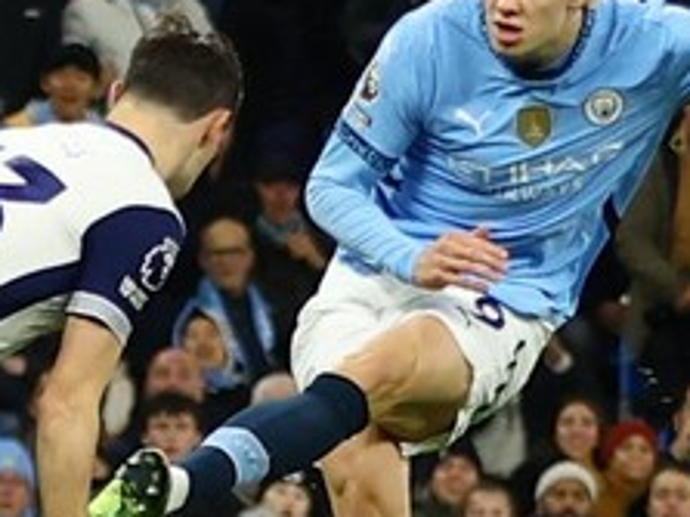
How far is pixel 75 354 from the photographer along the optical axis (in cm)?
930

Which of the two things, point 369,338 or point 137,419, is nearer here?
point 369,338

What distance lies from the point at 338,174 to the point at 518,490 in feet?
29.0

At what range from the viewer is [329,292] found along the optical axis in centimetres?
1113

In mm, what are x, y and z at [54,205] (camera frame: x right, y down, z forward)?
(-644, -117, 9585)

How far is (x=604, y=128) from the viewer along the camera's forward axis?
439 inches

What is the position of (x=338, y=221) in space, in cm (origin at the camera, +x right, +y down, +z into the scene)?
(-2, -9, 1089)

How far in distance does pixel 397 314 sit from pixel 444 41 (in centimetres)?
70

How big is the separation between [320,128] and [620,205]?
9999 millimetres

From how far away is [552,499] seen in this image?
18826 mm

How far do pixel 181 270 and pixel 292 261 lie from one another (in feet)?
1.75

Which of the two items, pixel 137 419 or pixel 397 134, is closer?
pixel 397 134

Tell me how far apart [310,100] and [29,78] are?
1510 mm

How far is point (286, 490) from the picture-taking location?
62.4 feet

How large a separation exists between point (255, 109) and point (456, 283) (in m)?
11.1

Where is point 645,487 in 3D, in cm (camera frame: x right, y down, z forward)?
(135, 103, 1954)

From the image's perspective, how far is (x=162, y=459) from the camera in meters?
9.80

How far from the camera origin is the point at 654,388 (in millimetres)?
20871

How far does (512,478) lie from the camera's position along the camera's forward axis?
1988 centimetres

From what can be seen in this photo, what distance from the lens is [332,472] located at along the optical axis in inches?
431
